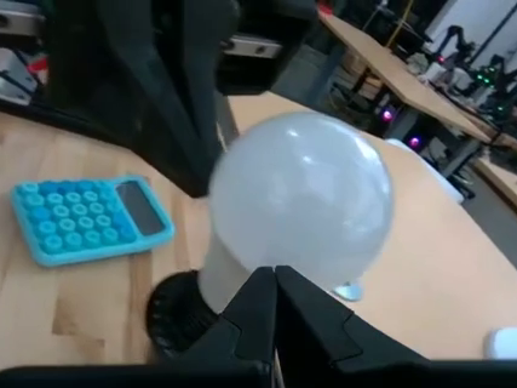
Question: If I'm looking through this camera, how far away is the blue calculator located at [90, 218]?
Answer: About 42.2cm

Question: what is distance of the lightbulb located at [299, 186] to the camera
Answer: About 11.1cm

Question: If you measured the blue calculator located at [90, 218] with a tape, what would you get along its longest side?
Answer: About 15.9cm

